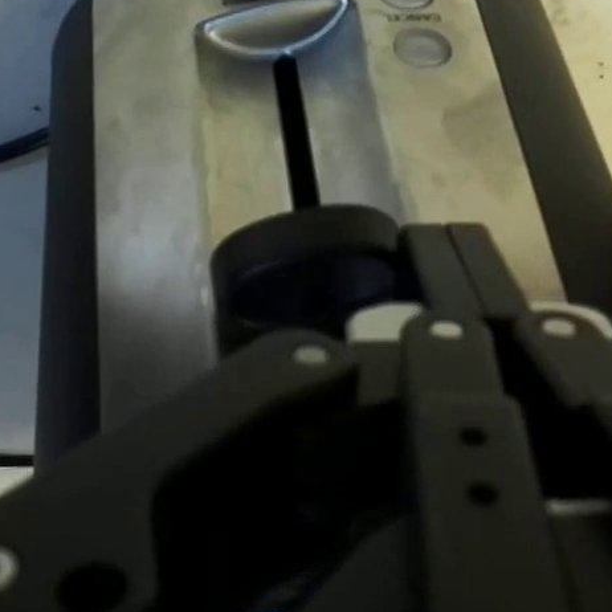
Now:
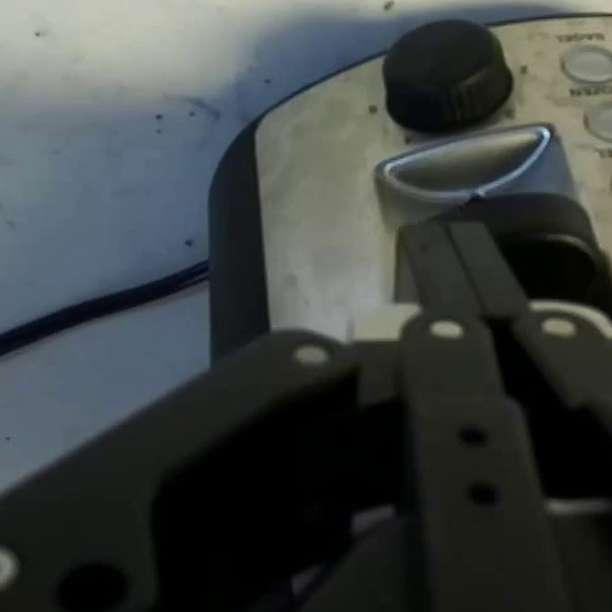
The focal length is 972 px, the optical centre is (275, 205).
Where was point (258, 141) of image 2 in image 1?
[95, 4]
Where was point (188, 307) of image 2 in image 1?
[33, 171]
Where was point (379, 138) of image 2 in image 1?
[201, 0]
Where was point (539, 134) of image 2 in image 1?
[339, 1]
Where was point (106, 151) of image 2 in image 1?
out of view
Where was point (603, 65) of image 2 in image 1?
out of view
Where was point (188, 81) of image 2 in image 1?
out of view
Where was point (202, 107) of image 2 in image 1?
out of view
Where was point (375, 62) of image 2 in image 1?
out of view
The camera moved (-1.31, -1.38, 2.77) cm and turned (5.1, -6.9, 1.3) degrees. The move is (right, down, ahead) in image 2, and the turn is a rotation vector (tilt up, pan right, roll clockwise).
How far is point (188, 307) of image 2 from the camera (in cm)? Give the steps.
In image 1: (33, 171)
Lens distortion: small
Without the rotation = (33, 171) rotated by (-5.1, 6.9, -1.3) degrees = (154, 262)
Shift in y = 262 − 307 = -45 px
Pixels from centre = 262 − 205 = 57 px
Depth = (focal length × move down − pixels from centre × move ahead) ÷ shift = (972 × (-1.38) − 57 × 2.77) ÷ (-45) = (-1341.36 − 157.89) ÷ (-45) = -1499.25 ÷ (-45) = 33.3 cm
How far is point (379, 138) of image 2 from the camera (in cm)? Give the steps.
In image 1: (201, 0)
Lens distortion: small
Without the rotation = (201, 0) rotated by (-5.1, 6.9, -1.3) degrees = (315, 90)
Shift in x = 315 − 379 = -64 px
Pixels from centre = 315 − 275 = 40 px
Depth = (focal length × move right − pixels from centre × move ahead) ÷ shift = (972 × (-1.31) − 40 × 2.77) ÷ (-64) = (-1273.32 − 110.8) ÷ (-64) = -1384.12 ÷ (-64) = 21.6 cm
